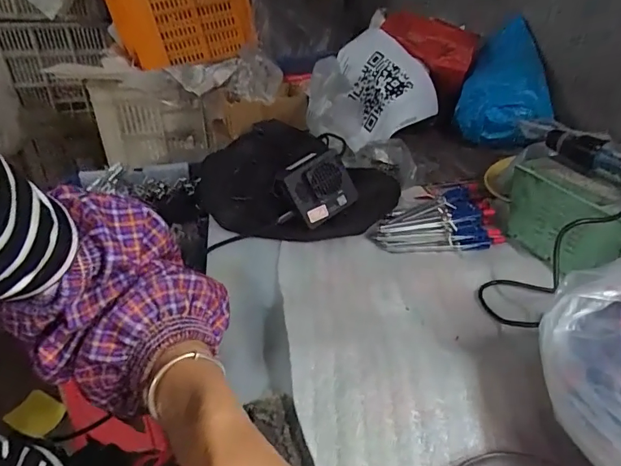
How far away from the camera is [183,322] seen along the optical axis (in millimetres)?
327

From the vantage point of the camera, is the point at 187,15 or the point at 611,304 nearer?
the point at 611,304

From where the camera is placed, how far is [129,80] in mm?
1247

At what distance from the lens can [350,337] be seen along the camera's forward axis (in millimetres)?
397

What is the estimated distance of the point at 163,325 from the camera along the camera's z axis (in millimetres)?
325

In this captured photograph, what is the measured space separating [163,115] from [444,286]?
1.03 meters

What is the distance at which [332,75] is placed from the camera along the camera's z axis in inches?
32.20

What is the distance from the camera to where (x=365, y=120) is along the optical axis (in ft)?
2.77

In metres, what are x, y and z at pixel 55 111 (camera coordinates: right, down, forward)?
(-0.873, -0.418, 1.638)

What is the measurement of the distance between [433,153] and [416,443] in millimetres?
565

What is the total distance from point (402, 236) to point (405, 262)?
37 millimetres

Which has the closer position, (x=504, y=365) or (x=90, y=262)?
(x=90, y=262)

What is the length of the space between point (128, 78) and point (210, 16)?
0.27 meters

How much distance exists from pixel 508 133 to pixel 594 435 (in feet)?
1.96

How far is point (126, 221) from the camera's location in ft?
1.14

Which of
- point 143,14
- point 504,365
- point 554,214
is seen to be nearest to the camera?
point 504,365

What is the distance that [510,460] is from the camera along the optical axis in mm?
306

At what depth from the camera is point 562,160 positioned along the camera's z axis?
0.53 meters

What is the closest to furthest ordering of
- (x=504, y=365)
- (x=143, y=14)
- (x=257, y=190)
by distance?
(x=504, y=365) < (x=257, y=190) < (x=143, y=14)

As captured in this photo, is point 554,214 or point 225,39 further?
point 225,39

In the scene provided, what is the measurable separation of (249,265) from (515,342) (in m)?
0.29

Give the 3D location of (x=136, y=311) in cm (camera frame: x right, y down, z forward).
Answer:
(-11.8, 5.4, 32.1)

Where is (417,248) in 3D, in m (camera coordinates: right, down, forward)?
(0.132, 0.019, 0.547)
